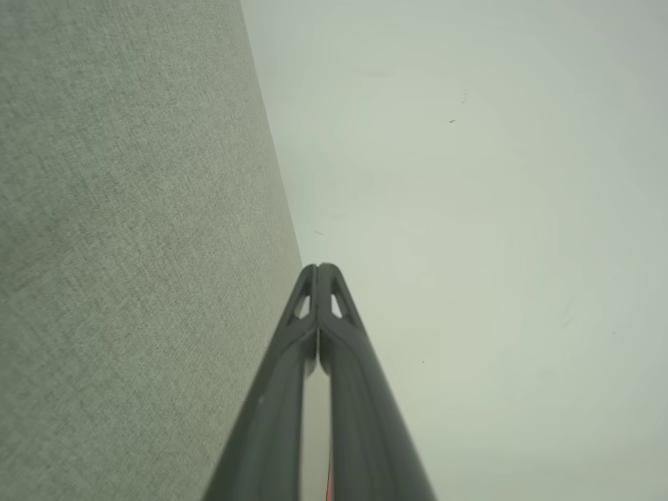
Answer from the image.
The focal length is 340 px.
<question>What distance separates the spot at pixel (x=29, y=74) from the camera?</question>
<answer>12.8 cm</answer>
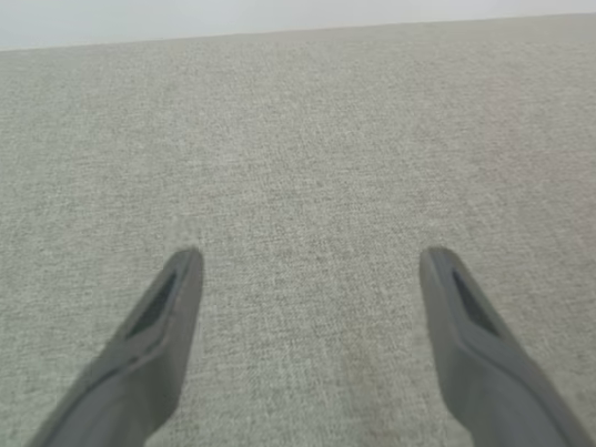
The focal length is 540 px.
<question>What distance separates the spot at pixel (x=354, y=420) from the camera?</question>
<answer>14.4 cm</answer>
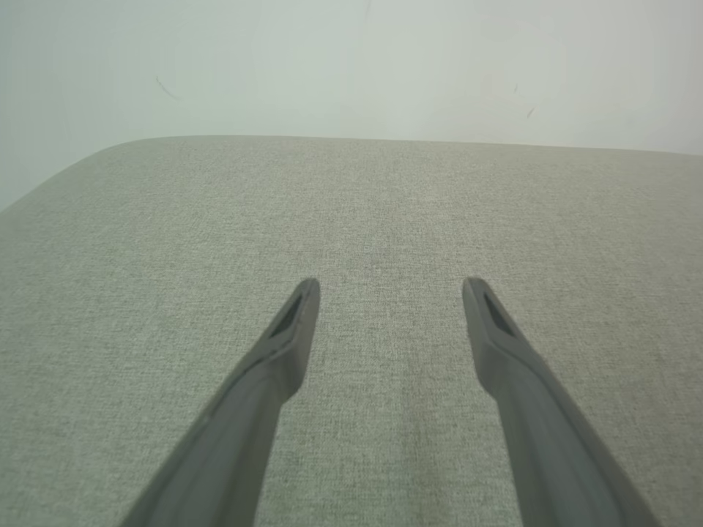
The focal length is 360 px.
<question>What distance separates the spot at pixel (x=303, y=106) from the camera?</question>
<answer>60.8 cm</answer>
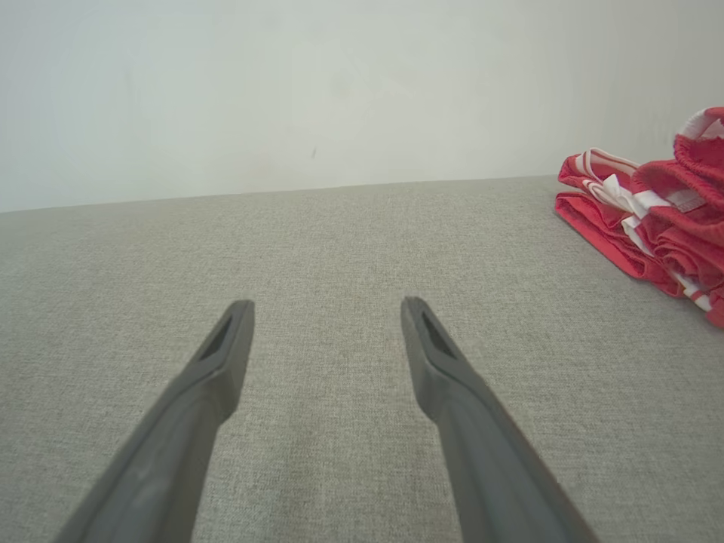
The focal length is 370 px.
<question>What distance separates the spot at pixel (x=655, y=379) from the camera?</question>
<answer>18.4 cm</answer>
